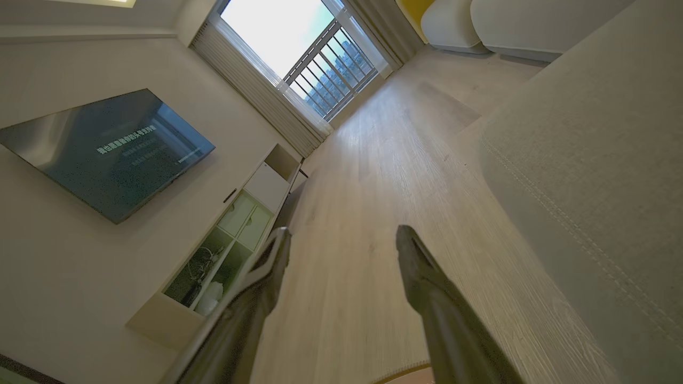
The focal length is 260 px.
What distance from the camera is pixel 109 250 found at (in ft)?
4.504

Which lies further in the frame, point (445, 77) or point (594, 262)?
point (445, 77)

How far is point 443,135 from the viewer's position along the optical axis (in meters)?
1.300

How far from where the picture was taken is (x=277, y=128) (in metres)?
3.768

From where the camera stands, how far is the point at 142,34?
2.664m

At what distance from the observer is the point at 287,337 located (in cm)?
111.4

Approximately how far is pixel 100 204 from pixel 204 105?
1.711 meters

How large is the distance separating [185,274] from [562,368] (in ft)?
5.093

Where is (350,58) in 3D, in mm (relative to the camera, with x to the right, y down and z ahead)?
(131, -1772, 3518)

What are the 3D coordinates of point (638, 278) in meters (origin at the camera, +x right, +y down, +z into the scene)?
(0.200, 0.058, 0.168)

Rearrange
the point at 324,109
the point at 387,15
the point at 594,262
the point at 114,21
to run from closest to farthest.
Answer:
the point at 594,262
the point at 114,21
the point at 387,15
the point at 324,109

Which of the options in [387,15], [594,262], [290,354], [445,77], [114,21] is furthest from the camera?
[387,15]

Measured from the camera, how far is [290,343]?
1.069 meters

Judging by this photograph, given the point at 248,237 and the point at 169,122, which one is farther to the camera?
the point at 169,122

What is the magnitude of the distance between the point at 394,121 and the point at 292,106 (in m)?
2.026

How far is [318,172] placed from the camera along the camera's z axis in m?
2.769

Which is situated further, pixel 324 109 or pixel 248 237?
pixel 324 109

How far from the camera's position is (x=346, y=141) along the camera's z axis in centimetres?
276.7

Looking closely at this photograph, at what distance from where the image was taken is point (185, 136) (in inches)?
86.39

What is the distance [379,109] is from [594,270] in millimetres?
2633

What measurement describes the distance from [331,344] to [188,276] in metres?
0.939

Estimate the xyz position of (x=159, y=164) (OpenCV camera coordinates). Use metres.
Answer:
(-1.269, -0.191, 1.845)

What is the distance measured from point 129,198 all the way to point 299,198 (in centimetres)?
135.5
